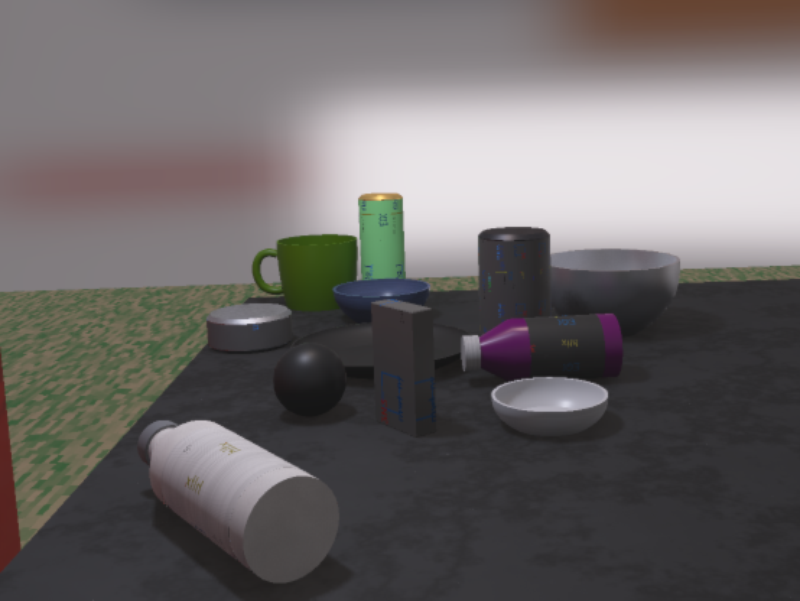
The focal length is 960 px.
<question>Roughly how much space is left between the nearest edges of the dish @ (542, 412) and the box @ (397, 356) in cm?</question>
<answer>4.2 cm</answer>
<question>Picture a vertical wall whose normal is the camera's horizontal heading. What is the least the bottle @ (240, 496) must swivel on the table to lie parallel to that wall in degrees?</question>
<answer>54°</answer>
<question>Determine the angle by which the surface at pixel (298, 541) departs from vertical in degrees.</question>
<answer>0°</answer>
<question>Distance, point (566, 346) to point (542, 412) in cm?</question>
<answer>13.5 cm</answer>
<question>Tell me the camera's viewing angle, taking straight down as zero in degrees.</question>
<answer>79°</answer>
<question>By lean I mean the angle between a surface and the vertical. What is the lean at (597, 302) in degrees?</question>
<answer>18°</answer>
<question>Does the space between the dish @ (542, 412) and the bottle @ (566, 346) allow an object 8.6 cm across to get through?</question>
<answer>No</answer>
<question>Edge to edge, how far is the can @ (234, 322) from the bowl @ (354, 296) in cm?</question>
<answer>6.5 cm</answer>
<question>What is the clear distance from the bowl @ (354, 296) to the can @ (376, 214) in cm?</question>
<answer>0.6 cm</answer>
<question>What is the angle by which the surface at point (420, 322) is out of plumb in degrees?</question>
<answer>0°</answer>
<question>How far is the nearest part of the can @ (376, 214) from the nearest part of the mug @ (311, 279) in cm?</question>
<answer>0.5 cm</answer>
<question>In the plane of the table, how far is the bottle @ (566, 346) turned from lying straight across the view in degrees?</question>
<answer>4°</answer>
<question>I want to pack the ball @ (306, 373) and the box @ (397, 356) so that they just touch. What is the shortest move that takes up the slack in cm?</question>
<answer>2.8 cm</answer>
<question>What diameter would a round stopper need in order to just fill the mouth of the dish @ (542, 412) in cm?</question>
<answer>8.2 cm</answer>
